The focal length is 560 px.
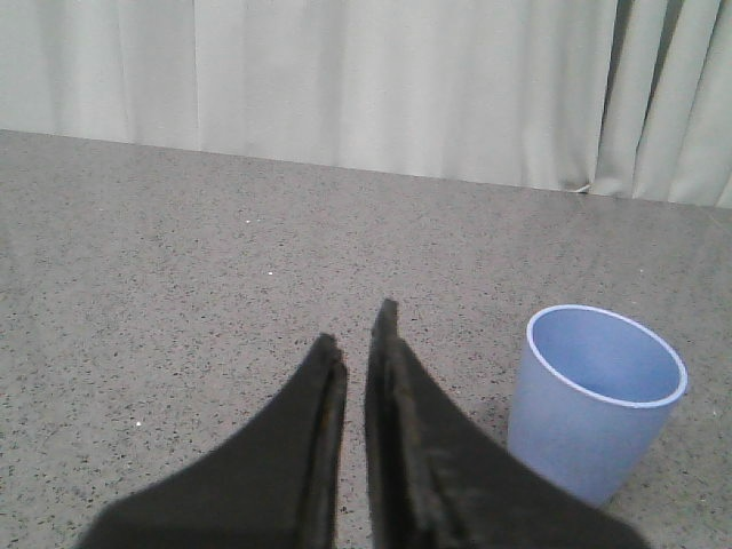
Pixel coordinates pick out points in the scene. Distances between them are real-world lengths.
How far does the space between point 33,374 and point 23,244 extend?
0.607 ft

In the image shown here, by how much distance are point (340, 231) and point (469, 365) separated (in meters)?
0.226

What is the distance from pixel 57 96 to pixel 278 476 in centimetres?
80.0

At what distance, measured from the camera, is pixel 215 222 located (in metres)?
0.588

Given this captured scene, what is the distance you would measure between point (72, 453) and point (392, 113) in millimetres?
537

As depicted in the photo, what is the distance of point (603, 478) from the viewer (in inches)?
11.43

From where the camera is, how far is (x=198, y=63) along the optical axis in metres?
0.693

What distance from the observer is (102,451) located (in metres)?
0.333

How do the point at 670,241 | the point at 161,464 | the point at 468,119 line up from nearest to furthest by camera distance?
the point at 161,464 < the point at 670,241 < the point at 468,119

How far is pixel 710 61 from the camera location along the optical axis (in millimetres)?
689

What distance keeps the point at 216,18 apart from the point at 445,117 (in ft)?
0.988

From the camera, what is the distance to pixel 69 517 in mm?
295

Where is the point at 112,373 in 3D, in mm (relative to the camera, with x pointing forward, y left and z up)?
(387, 174, -85)

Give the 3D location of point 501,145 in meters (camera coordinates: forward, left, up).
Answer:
(0.743, -0.178, 0.137)

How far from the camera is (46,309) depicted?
0.439 meters

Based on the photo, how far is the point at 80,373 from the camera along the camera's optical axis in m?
0.386

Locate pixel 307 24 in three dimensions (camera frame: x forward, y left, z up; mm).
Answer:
(665, 71, 265)

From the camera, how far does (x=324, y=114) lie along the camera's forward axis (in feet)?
2.380

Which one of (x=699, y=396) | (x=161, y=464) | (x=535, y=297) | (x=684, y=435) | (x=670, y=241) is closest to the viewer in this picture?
(x=161, y=464)

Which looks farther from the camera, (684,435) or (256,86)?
(256,86)

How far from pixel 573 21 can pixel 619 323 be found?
1.568 ft

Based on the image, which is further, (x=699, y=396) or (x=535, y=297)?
(x=535, y=297)

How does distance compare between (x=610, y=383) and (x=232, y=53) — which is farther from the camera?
(x=232, y=53)
